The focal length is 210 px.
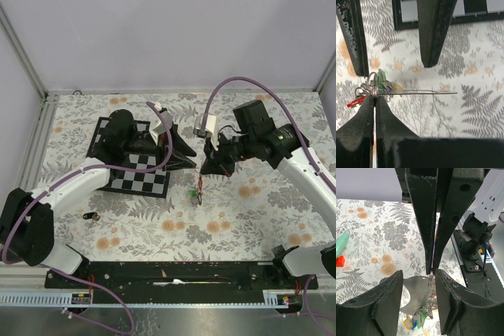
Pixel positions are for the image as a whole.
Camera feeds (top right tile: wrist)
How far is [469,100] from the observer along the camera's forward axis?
0.401 metres

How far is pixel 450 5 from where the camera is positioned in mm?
96

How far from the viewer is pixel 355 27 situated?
0.092 meters

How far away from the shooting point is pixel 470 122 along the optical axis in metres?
0.401

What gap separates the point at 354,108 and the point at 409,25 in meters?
0.182

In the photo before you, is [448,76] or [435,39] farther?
[448,76]

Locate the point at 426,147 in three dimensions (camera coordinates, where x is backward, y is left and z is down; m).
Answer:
(-0.034, -0.001, 0.010)

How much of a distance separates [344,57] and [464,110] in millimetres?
239

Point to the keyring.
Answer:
(421, 92)

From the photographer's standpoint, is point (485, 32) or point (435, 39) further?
point (485, 32)

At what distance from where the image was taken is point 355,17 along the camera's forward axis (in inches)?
3.52

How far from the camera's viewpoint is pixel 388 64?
0.389 m

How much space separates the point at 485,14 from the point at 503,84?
125 millimetres

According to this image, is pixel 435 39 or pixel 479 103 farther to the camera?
pixel 479 103

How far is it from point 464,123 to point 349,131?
340 millimetres

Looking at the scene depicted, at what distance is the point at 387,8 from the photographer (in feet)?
1.277

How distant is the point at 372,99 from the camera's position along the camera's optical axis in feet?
0.428

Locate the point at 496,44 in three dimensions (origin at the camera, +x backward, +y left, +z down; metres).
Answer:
(-0.405, -0.131, -0.070)
